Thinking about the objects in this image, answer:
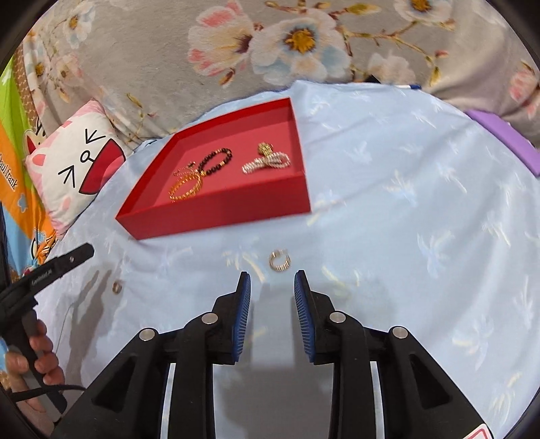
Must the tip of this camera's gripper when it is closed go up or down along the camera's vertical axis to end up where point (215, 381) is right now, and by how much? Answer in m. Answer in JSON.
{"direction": "down", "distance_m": 0.076}

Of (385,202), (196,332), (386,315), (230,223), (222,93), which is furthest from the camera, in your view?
(222,93)

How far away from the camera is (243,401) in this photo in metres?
0.105

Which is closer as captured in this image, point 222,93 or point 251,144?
point 251,144

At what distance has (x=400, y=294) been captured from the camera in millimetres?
128

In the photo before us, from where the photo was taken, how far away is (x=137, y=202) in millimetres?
262

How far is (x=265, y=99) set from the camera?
426 millimetres

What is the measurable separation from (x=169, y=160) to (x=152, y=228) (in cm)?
17.9

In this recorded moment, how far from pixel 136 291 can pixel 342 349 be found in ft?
0.731

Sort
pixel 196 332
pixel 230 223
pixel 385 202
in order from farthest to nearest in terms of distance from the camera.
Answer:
pixel 230 223 → pixel 385 202 → pixel 196 332

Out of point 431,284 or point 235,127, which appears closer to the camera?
point 431,284

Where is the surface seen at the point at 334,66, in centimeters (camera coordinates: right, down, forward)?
(14.7, -37.3, 36.5)

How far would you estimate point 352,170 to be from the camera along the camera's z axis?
0.231m

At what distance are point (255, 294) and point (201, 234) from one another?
10.1 centimetres

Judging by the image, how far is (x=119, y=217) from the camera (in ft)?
0.710

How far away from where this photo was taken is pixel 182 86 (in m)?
0.423

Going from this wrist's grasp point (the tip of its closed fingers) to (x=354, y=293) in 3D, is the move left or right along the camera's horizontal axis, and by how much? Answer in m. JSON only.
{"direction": "right", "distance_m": 0.060}

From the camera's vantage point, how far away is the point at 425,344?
97mm

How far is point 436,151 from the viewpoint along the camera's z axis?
0.702ft

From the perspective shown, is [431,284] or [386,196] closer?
[431,284]

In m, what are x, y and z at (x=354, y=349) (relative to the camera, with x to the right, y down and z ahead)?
(0.029, 0.042, 0.059)

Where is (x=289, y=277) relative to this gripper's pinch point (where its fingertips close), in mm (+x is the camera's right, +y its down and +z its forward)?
(13, 4, 36)

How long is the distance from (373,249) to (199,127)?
37.3 cm

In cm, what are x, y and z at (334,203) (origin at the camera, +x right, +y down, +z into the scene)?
(6.3, -2.4, 20.2)

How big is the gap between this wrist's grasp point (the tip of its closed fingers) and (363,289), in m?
0.070

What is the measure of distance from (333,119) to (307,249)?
254mm

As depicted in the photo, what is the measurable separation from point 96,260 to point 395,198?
1.427ft
